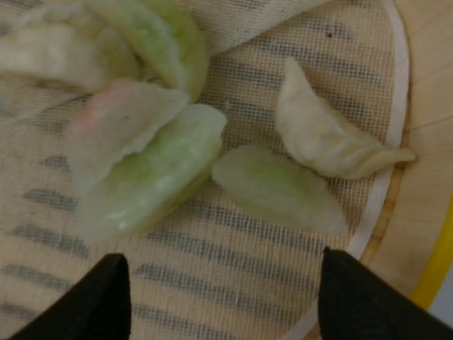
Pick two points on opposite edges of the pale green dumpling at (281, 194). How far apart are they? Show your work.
Real size ≈ 2.4 cm
Edges: (270, 221), (296, 163)
Size in pixels = √((296 - 270)² + (221 - 163)²) = 64 px
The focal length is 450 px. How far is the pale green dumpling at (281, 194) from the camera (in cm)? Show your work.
Depth = focal length · real size / size in pixels = 450 · 2.4 / 64 = 16.9 cm
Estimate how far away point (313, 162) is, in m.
0.169
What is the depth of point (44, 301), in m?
0.173
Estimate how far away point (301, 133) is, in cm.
16.9
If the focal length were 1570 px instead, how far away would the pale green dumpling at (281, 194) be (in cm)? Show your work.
Depth = focal length · real size / size in pixels = 1570 · 2.4 / 64 = 58.9 cm
